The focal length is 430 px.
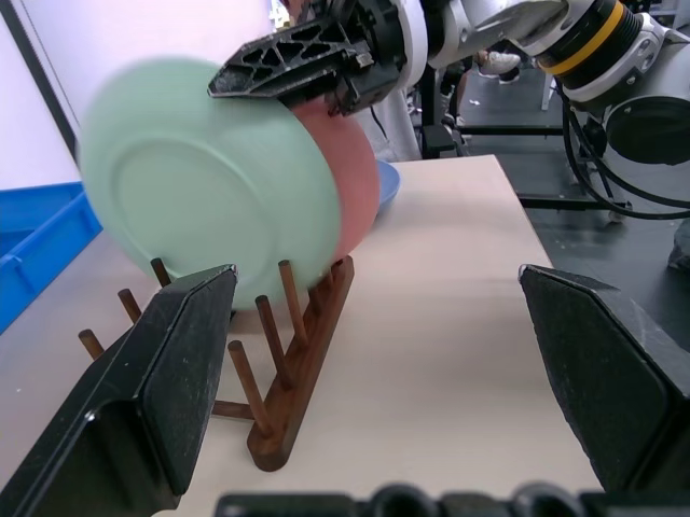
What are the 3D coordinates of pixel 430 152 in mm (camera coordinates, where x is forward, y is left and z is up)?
(980, -199, 249)

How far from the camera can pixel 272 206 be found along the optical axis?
24.9cm

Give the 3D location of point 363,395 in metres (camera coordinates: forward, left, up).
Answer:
(0.292, -0.013, -0.093)

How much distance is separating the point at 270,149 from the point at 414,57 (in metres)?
0.089

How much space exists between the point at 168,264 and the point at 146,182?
0.065 m

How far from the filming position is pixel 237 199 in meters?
0.253

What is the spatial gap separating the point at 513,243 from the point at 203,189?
0.309 m

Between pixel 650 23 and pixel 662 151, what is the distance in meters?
0.086

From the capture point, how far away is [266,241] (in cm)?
27.0

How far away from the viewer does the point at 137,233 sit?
295mm

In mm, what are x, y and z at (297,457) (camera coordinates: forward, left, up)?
(259, 29, -121)

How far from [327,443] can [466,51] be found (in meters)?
0.253

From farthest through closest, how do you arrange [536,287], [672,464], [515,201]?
[515,201] → [536,287] → [672,464]

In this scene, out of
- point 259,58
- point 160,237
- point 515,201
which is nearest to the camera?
point 259,58

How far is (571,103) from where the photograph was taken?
1.052 ft

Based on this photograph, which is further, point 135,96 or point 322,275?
point 322,275

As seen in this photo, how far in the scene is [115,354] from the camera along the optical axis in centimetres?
6.5

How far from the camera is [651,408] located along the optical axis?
0.201 feet

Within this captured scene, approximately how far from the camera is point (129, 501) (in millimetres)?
61

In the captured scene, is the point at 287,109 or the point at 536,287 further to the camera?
the point at 287,109

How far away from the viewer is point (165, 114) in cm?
23.1

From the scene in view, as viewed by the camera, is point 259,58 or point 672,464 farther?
point 259,58

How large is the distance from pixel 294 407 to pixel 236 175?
151mm
